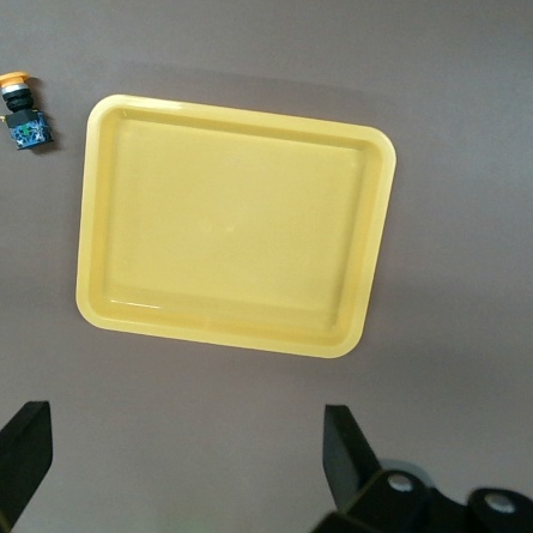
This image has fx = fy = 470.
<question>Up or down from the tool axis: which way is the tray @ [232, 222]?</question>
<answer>up</answer>
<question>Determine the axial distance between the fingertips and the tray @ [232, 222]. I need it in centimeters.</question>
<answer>38.5 cm</answer>
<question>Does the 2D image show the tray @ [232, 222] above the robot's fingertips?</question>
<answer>yes</answer>
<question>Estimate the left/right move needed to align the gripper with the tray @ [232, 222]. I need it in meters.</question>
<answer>right: 0.026 m</answer>
